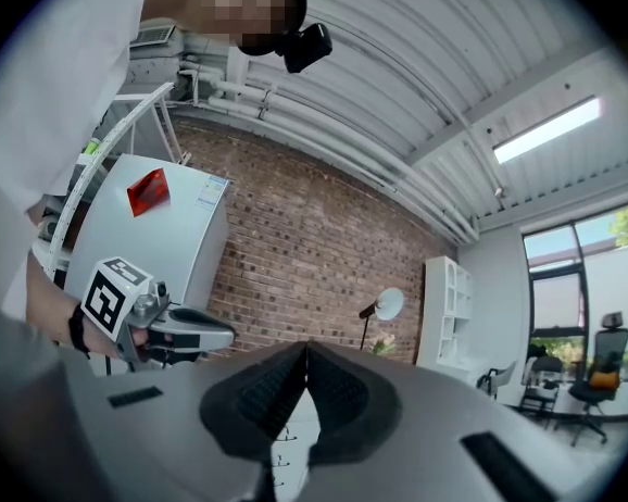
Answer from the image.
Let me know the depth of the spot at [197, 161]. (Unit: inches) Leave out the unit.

42.5

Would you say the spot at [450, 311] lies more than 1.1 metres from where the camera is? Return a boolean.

true

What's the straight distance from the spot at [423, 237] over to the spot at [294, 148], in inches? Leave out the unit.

76.5

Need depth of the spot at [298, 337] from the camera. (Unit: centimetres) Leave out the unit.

110.3

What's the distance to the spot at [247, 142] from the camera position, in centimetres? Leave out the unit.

129.5

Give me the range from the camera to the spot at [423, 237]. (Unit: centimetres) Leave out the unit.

202.2

